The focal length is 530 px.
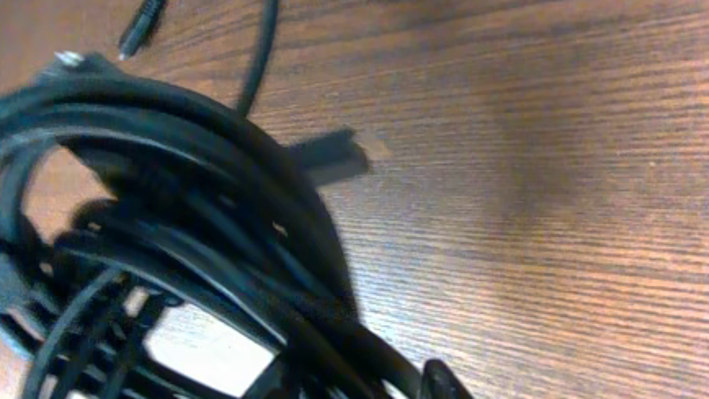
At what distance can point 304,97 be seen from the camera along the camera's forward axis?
22.2 cm

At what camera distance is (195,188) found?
4.45 inches

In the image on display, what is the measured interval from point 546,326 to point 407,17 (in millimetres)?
113

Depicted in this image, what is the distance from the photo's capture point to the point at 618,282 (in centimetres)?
14.7

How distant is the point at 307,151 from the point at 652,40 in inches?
5.20

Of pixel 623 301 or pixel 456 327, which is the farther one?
pixel 456 327

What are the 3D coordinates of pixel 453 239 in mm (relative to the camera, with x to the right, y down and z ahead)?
(34, 14, 181)

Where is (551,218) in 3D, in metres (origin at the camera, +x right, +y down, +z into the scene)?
(0.059, 0.006, 0.158)

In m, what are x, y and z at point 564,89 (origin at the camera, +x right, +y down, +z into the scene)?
(0.061, -0.032, 0.152)

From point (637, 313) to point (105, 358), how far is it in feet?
0.472

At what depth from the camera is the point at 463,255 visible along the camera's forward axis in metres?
0.179

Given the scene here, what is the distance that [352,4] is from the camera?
201mm

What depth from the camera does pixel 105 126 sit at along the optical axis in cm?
10.3

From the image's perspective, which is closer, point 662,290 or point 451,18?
point 662,290

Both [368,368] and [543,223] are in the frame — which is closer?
[368,368]

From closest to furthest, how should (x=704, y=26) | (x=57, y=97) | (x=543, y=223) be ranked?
(x=57, y=97)
(x=704, y=26)
(x=543, y=223)

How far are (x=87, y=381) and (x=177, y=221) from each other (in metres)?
0.061

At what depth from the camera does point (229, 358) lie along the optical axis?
27.3cm

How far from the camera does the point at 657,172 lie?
0.138 meters

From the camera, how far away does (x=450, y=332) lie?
185 mm

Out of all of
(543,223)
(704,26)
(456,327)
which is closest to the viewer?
(704,26)

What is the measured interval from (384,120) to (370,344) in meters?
0.105

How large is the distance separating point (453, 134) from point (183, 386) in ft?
0.369
